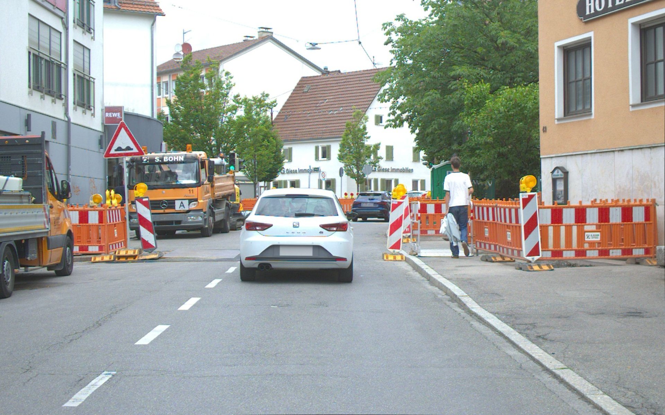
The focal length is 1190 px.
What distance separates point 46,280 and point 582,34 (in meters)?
11.1

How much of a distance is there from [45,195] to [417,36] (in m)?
21.4

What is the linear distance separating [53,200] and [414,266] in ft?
24.7

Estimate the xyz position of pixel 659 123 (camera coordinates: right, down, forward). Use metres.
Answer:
(5.64, -1.35, 20.29)

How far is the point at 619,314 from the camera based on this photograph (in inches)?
530

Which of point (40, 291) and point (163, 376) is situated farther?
point (40, 291)

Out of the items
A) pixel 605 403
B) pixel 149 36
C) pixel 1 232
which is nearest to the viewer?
pixel 605 403

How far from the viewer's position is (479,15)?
111 ft

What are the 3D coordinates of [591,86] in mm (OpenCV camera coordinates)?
(5118, -2283, 23254)

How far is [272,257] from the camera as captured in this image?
17.1 meters

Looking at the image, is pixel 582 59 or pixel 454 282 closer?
pixel 454 282

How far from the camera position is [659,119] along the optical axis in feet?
66.7

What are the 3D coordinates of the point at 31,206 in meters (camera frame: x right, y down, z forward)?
(-4.21, 0.05, 16.72)

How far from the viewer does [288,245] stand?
17113 millimetres

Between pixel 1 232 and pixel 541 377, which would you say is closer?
pixel 541 377

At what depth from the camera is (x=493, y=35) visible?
114 feet

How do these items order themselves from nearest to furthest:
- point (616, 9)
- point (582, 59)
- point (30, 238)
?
point (30, 238), point (616, 9), point (582, 59)

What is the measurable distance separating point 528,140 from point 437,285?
13433 mm

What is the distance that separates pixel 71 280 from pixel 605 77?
34.0 feet

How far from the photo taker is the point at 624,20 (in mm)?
21373

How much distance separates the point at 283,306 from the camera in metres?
14.7

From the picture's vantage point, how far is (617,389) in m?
8.86

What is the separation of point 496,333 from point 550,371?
2454 mm
